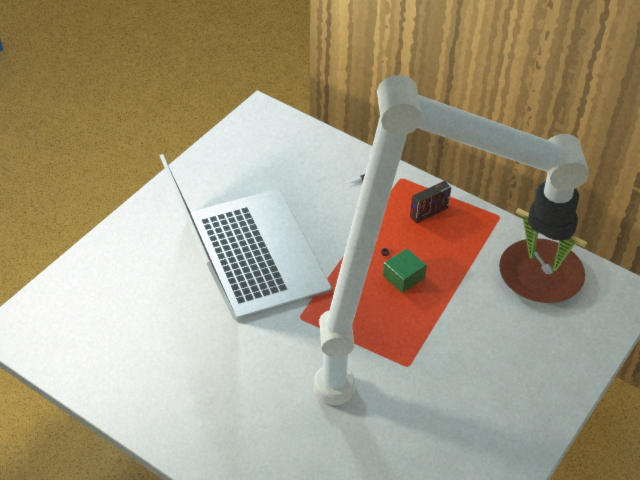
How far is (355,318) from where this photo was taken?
225.4 cm

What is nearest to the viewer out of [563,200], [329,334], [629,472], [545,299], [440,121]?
[440,121]

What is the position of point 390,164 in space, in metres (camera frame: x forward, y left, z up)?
(1.649, -0.109, 0.117)

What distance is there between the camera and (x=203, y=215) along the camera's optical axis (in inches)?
95.78

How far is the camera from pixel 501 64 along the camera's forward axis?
2543 mm

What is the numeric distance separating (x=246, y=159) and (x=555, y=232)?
1007 millimetres

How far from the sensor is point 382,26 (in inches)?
106.28

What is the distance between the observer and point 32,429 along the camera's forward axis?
284.4 cm

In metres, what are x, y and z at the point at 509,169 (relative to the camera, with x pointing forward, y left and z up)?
(2.741, -0.486, 0.181)

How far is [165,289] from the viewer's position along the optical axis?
7.545ft

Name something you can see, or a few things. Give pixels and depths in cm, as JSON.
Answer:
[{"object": "box", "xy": [404, 270], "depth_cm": 228.6}, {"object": "plate", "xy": [532, 276], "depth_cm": 233.5}]

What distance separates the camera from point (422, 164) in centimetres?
292.8

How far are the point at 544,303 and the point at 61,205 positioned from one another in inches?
68.27

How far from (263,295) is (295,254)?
0.14m

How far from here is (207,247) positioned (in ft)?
7.77

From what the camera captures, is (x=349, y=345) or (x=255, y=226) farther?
(x=255, y=226)

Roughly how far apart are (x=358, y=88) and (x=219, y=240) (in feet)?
2.41
